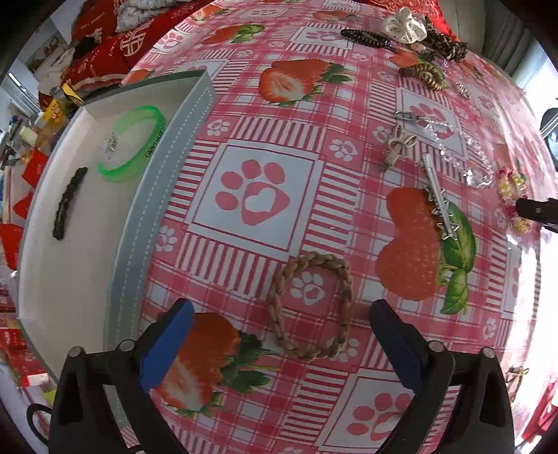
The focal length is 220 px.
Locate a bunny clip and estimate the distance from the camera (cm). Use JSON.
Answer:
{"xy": [398, 143], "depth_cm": 13.1}

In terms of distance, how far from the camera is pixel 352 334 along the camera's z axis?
0.358 feet

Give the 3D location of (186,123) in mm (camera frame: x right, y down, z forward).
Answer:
(-67, -81, 125)

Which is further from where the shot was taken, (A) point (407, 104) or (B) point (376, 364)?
(A) point (407, 104)

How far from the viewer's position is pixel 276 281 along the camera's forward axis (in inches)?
4.64

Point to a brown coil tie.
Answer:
(423, 71)

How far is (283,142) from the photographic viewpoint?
13.9cm

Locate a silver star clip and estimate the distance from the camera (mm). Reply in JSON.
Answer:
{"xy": [437, 199], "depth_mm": 116}

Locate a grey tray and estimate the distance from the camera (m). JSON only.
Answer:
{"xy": [163, 182], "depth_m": 0.122}

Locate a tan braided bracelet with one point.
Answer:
(311, 307)

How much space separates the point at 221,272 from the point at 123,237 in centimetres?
6.1

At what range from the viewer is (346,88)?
0.490ft

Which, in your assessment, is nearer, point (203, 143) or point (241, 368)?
point (241, 368)

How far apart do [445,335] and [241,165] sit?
18.0cm

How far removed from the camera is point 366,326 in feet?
0.359

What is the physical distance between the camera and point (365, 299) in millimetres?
113

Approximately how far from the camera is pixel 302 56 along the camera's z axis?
166mm

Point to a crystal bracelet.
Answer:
(464, 147)

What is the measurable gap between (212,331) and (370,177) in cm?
13.8

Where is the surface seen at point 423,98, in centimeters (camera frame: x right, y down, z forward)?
(14.3, -14.1, 14.6)

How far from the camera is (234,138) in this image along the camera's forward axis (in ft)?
0.469

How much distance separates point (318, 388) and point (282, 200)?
0.116 m
